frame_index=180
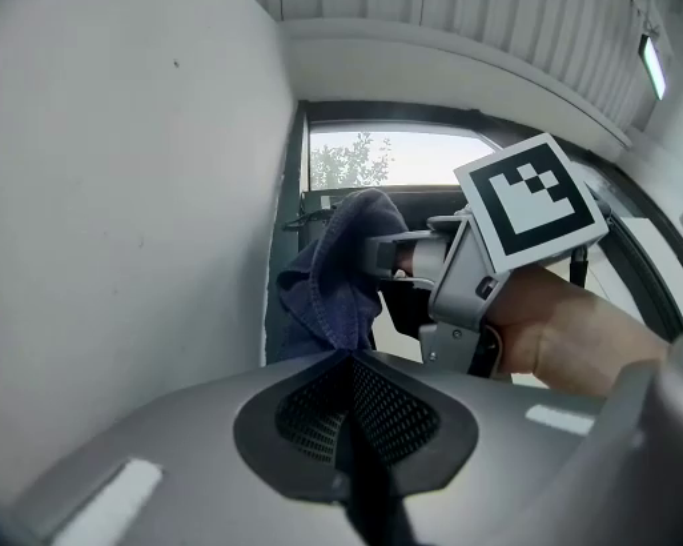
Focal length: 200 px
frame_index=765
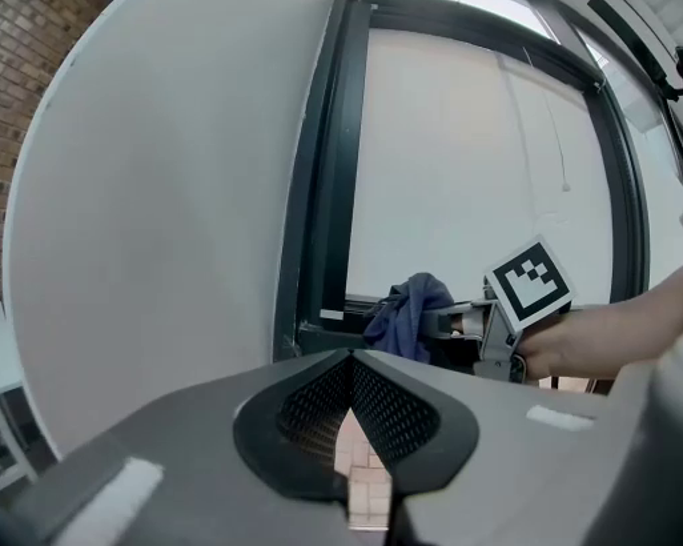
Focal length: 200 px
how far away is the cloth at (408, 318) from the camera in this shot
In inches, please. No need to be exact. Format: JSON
{"result_in": 8}
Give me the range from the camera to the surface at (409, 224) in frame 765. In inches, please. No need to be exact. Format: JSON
{"result_in": 14}
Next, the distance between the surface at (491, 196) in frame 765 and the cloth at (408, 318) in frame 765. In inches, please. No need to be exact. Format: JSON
{"result_in": 13}
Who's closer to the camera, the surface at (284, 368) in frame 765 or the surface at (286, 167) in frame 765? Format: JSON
{"result": "surface at (284, 368) in frame 765"}
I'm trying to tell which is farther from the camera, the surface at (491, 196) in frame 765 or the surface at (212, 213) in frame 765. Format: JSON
{"result": "surface at (491, 196) in frame 765"}
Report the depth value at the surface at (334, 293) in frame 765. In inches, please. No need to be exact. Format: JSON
{"result_in": 11}
